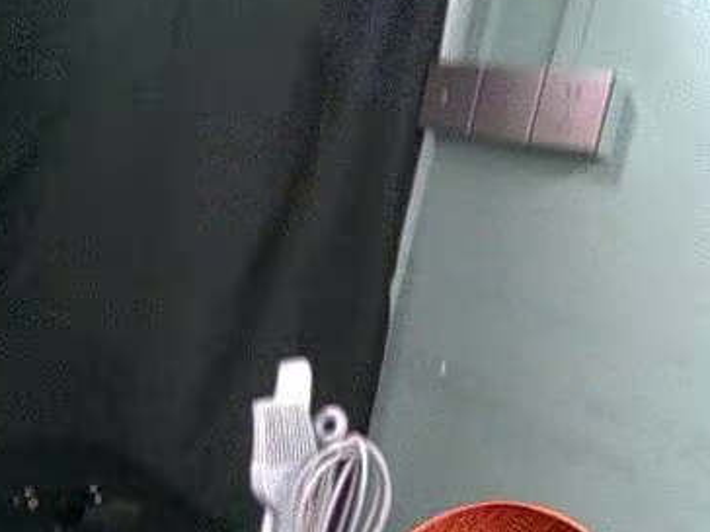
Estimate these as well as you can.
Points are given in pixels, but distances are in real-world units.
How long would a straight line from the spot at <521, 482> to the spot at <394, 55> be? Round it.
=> 56 cm
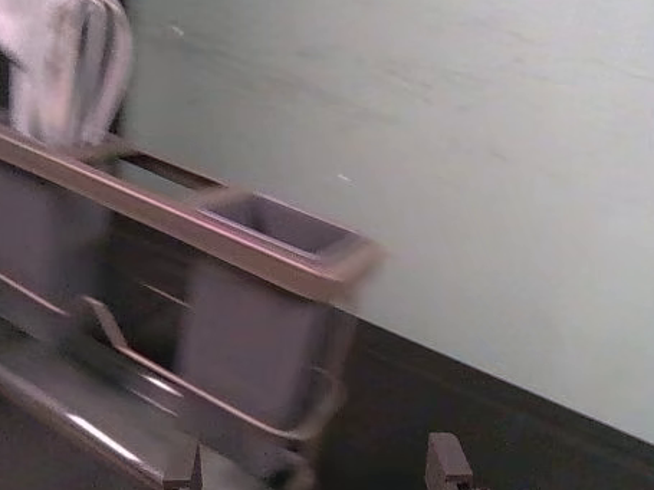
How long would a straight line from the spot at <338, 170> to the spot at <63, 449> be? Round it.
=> 60 cm
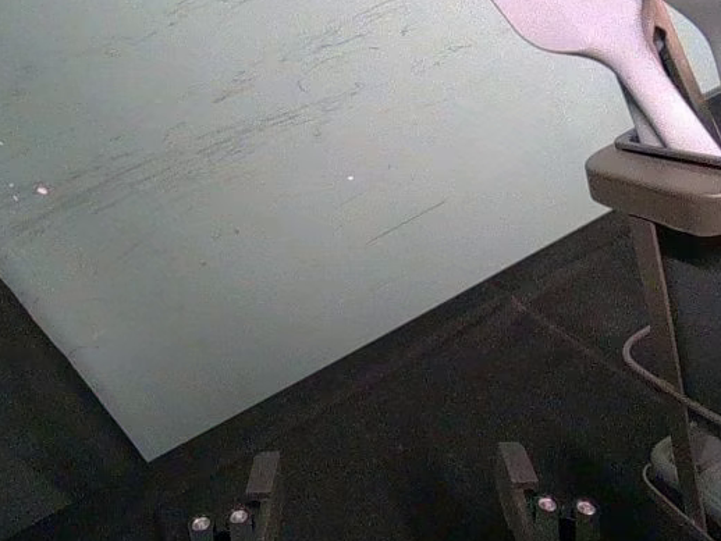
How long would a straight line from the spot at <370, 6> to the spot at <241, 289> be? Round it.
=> 38 cm
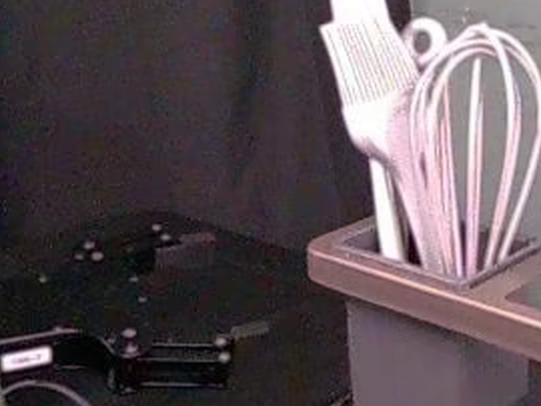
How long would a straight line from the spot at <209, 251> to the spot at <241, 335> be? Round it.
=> 15 cm
